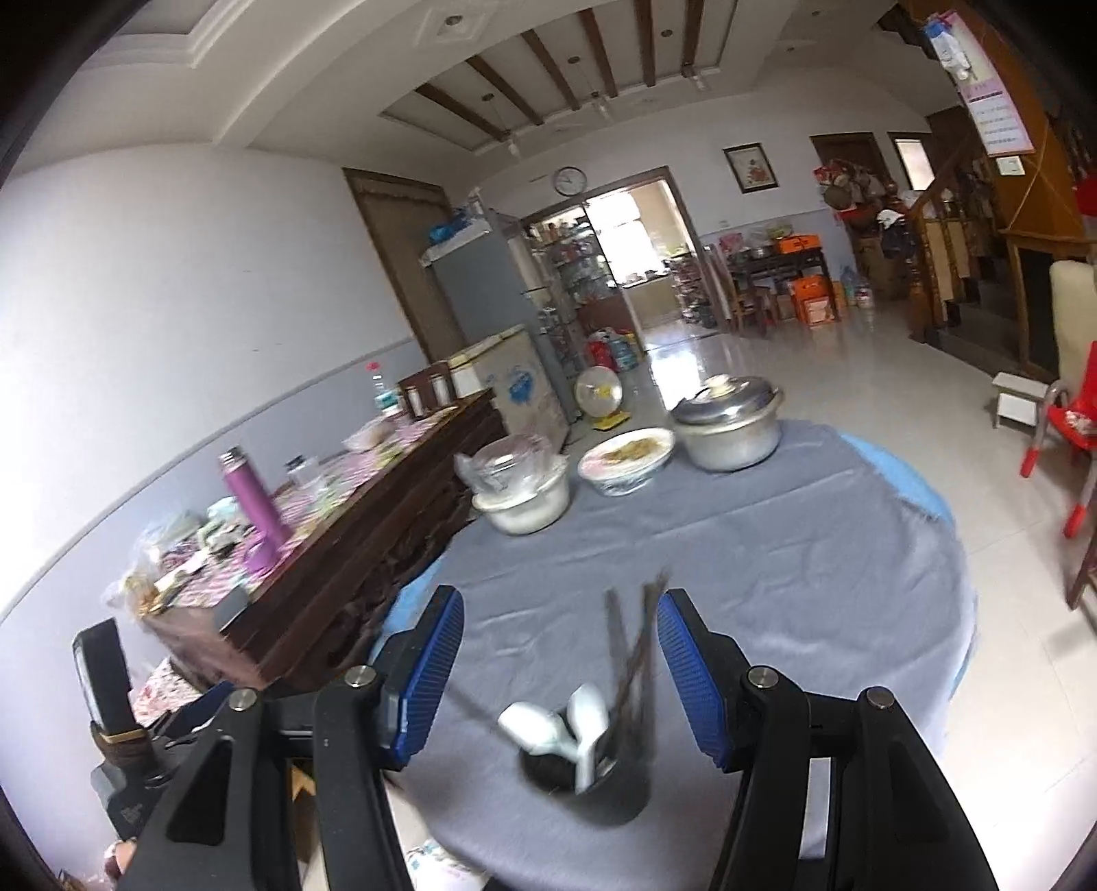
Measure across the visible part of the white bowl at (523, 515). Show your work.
True size: about 16.2 cm
Edges: (489, 521), (569, 482)
Size in the image = sqrt((569 - 489)^2 + (521 - 482)^2) = 89 px
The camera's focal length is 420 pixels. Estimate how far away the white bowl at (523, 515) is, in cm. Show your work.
Distance = focal length * true size / size in the image = 420 * 16.2 / 89 = 76.4 cm
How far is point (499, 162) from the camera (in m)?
3.56
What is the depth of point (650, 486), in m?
0.73
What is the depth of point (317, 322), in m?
1.83
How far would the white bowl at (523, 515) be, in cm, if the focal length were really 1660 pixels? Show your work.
Distance = focal length * true size / size in the image = 1660 * 16.2 / 89 = 302.2 cm
